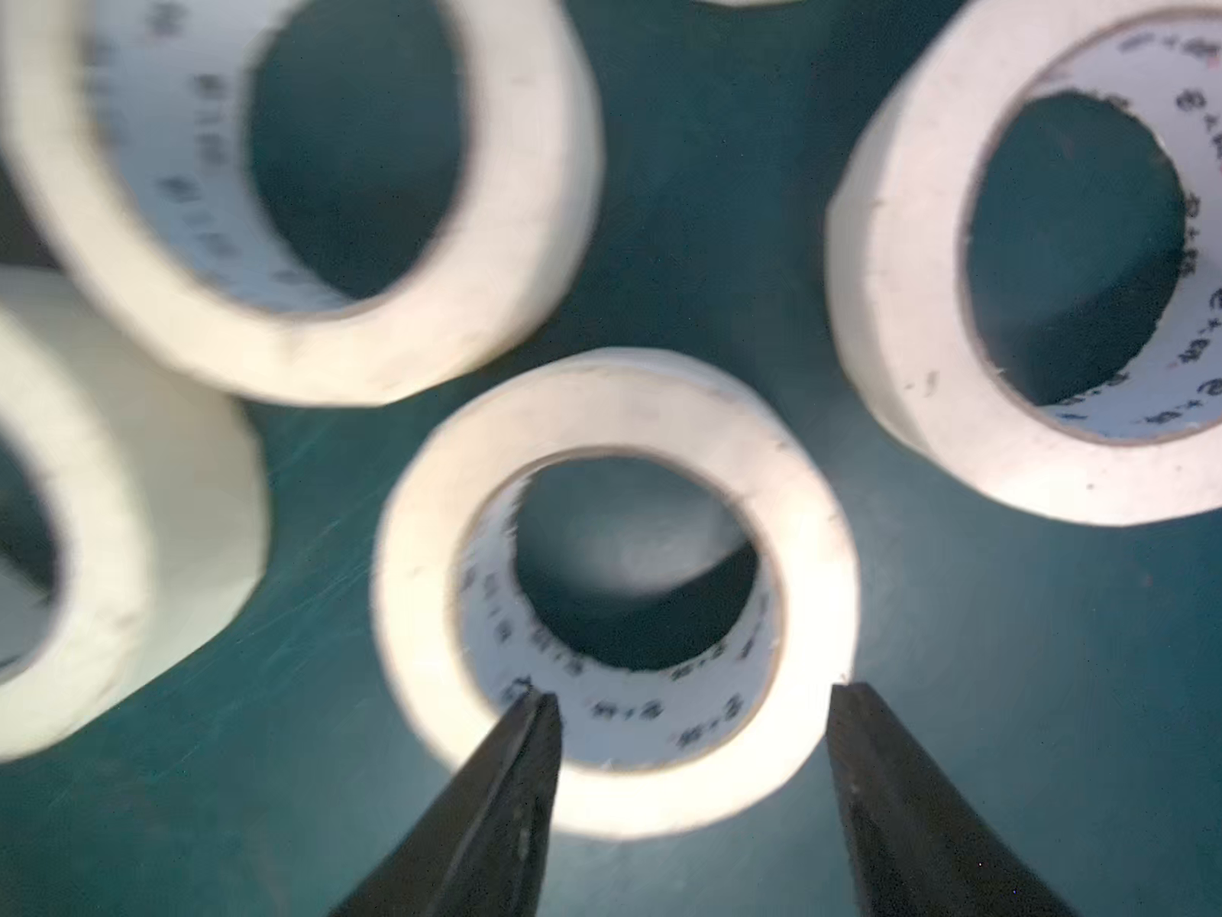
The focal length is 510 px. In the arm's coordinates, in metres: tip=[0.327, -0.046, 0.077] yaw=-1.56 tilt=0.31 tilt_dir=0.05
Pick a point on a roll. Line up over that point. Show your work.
Roll: pixel (685, 740)
Going straight down, the gripper lands at: (685, 583)
Gap right in the image: about 0.001 m
Gap up in the image: about -0.026 m
Image right, in the arm's axes = (cos(yaw), sin(yaw)) = (cos(-1.56), sin(-1.56)) = (0.011, -1.000)
Image up, in the arm's axes = (-sin(yaw), cos(yaw)) = (1.000, 0.011)
Move = gap right * image right + gap up * image up = 0.001 * (0.011, -1.000) + (-0.026) * (1.000, 0.011) = (-0.026, -0.001) m
New position = tip + move = (0.327, -0.046) + (-0.026, -0.001) = (0.301, -0.047) m
Length of the move = sqrt((-0.026)^2 + (-0.001)^2) = 0.026 m
Lined up before moving (within 0.02 m)? 0.026 >= 0.02, so no
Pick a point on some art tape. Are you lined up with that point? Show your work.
Art tape: pixel (135, 450)
Going straight down, the gripper lands at: (685, 583)
Gap right in the image: about -0.131 m
Gap up in the image: about 0.044 m
Image right, in the arm's axes = (cos(yaw), sin(yaw)) = (cos(-1.56), sin(-1.56)) = (0.011, -1.000)
Image up, in the arm's axes = (-sin(yaw), cos(yaw)) = (1.000, 0.011)
Move = gap right * image right + gap up * image up = -0.131 * (0.011, -1.000) + 0.044 * (1.000, 0.011) = (0.043, 0.131) m
New position = tip + move = (0.327, -0.046) + (0.043, 0.131) = (0.370, 0.085) m
Length of the move = sqrt(0.043^2 + 0.131^2) = 0.138 m
Lined up (within 0.02 m)? 0.138 >= 0.02, so no
